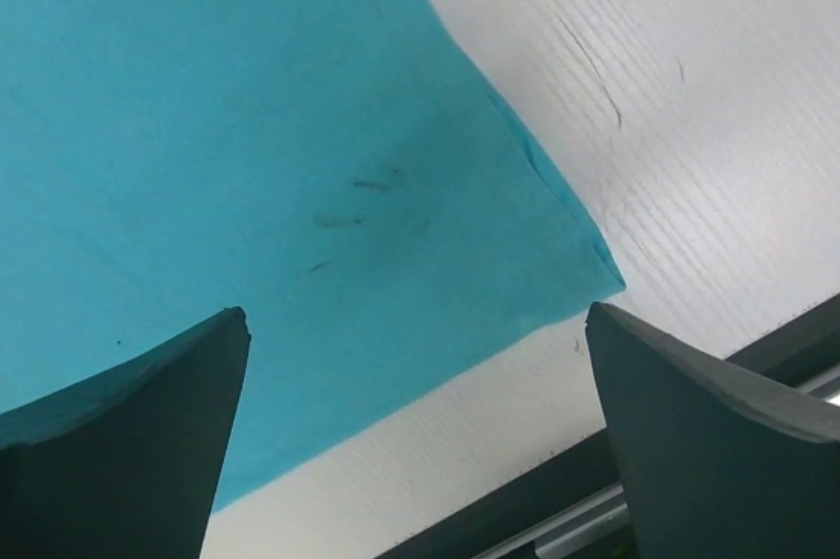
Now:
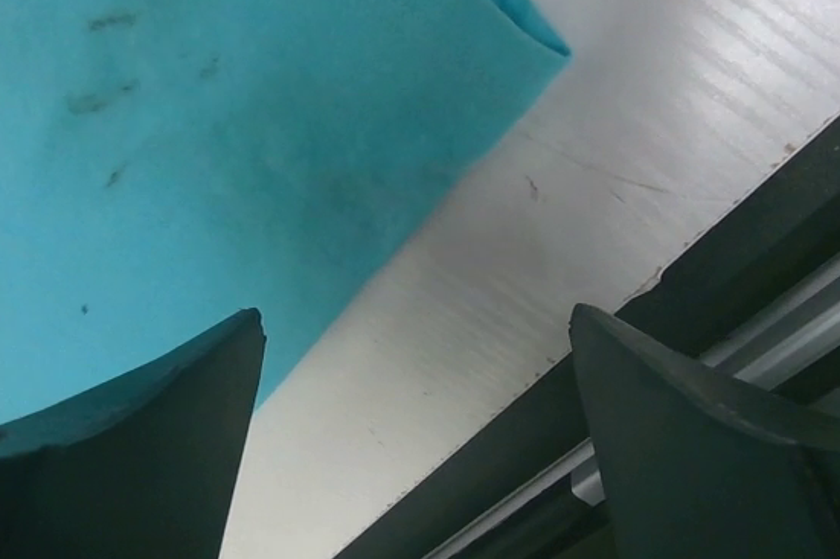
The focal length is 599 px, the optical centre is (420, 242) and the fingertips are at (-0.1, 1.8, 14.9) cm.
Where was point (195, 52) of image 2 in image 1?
[416, 217]
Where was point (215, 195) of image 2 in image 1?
[385, 296]
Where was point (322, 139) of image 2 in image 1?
[469, 288]
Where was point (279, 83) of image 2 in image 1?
[460, 251]
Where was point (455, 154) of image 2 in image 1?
[546, 317]
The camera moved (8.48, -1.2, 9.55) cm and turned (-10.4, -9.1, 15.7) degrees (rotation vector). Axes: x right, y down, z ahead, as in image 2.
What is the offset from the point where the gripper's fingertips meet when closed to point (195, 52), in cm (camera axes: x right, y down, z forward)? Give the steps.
Same point in image 1: (416, 217)
Lens distortion: small
Without the rotation = (416, 217) rotated by (10.4, 9.1, -15.7) degrees = (490, 95)
Disparity in x = 490 - 195 = 295 px
Pixels from centre = 490 - 420 = 70 px
Depth = (focal length * move right - pixels from centre * move ahead) / disparity = (599 * 8.48 - 70 * 9.55) / 295 = (5079.52 - 668.5) / 295 = 4411.02 / 295 = 15.0 cm
Right of the camera = (x - centre x) * depth / focal length = (195 - 420) * 15.0 / 599 = -5.6 cm
Down from the camera = (y - centre y) * depth / focal length = (52 - 242) * 15.0 / 599 = -4.8 cm
Offset = (right, down, depth) - fingertips = (-5.6, -4.8, 15.0) - (-0.1, 1.8, 14.9) = (-5.5, -6.6, 0.1) cm
If I closed now, would that point be between the fingertips? no
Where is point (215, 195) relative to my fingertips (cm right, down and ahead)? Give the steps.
Same point in image 1: (385, 296)
Lens distortion: small
Without the rotation = (385, 296) rotated by (10.4, 9.1, -15.7) degrees = (481, 183)
Disparity in x = 481 - 215 = 266 px
Pixels from centre = 481 - 420 = 61 px
Depth = (focal length * move right - pixels from centre * move ahead) / disparity = (599 * 8.48 - 61 * 9.55) / 266 = (5079.52 - 582.55) / 266 = 4496.97 / 266 = 16.9 cm
Right of the camera = (x - centre x) * depth / focal length = (215 - 420) * 16.9 / 599 = -5.8 cm
Down from the camera = (y - centre y) * depth / focal length = (195 - 242) * 16.9 / 599 = -1.3 cm
Offset = (right, down, depth) - fingertips = (-5.8, -1.3, 16.9) - (-0.1, 1.8, 14.9) = (-5.7, -3.1, 2.0) cm
If I closed now, would that point be between the fingertips? no
